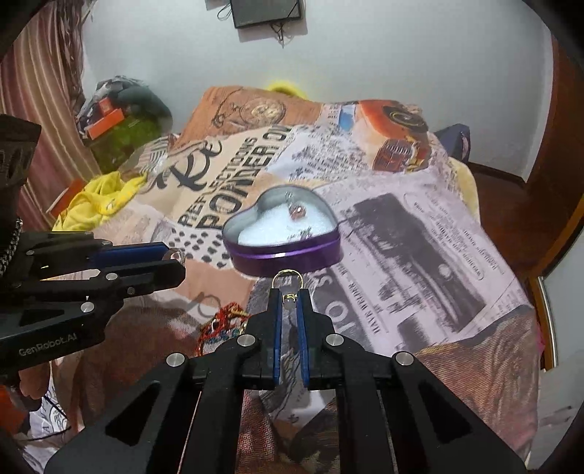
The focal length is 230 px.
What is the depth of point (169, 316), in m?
0.169
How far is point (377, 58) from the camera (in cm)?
90.6
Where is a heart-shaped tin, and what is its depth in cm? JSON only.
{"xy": [288, 229], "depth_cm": 20.3}
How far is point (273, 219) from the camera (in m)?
0.219
